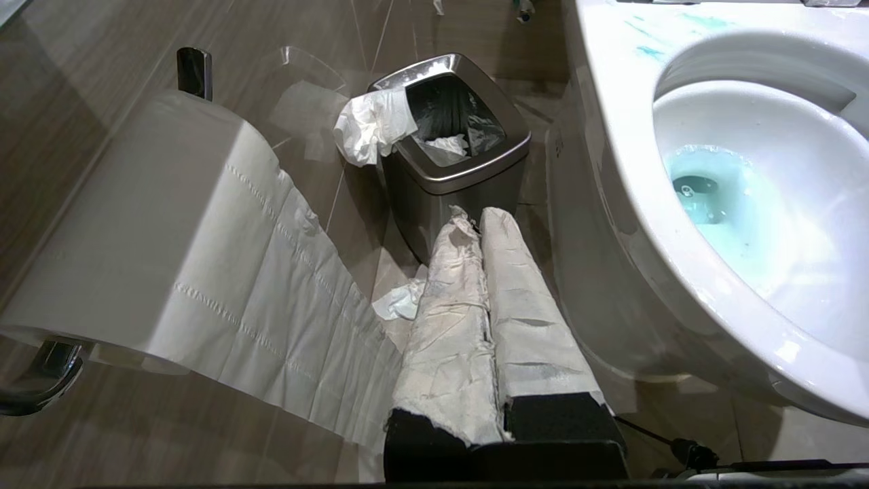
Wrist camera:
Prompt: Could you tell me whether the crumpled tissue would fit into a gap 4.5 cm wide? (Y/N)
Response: N

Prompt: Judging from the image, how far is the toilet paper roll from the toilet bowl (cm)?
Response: 39.8 cm

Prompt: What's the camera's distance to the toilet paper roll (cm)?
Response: 16.4 cm

